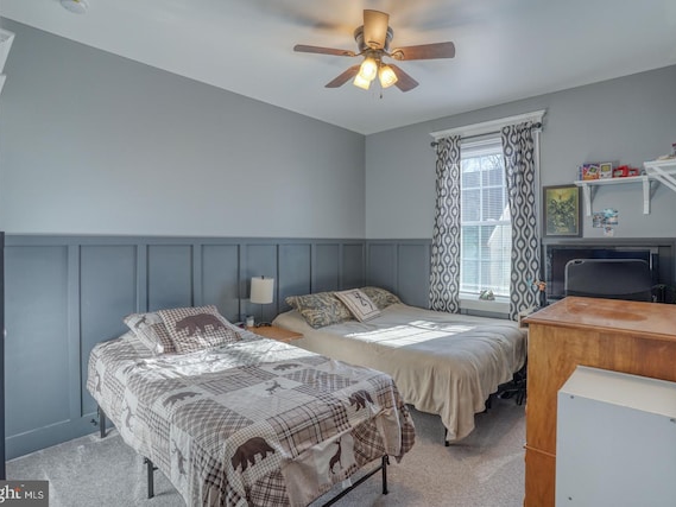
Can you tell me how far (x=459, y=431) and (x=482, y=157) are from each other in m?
2.92

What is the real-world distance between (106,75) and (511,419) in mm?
4136

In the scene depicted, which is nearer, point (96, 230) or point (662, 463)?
point (662, 463)

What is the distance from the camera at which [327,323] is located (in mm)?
3796

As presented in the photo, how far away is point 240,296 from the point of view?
3815 mm

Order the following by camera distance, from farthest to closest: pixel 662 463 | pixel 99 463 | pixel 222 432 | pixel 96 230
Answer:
pixel 96 230
pixel 99 463
pixel 222 432
pixel 662 463

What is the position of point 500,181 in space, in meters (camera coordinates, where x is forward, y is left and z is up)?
(4.06, -1.75, 0.78)

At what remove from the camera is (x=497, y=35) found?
263 centimetres

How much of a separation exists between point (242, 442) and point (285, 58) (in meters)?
2.76

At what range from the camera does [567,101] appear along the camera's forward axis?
3565 millimetres

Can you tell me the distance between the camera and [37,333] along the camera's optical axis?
2.66 meters

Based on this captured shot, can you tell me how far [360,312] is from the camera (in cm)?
405

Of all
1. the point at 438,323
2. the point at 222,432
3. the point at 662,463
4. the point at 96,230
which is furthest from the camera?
the point at 438,323

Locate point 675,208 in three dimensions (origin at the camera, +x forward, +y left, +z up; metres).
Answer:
(3.07, -2.77, 0.37)

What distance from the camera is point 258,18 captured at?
2484 millimetres

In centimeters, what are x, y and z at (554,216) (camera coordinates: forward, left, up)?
(364, -209, 36)

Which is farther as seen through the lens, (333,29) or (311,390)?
(333,29)

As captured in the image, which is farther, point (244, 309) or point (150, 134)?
point (244, 309)

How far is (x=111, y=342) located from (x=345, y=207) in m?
3.02

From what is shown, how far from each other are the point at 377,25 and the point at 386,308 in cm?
307

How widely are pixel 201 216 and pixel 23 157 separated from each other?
130 centimetres

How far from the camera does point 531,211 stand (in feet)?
12.2

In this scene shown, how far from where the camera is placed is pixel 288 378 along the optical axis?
85.0 inches
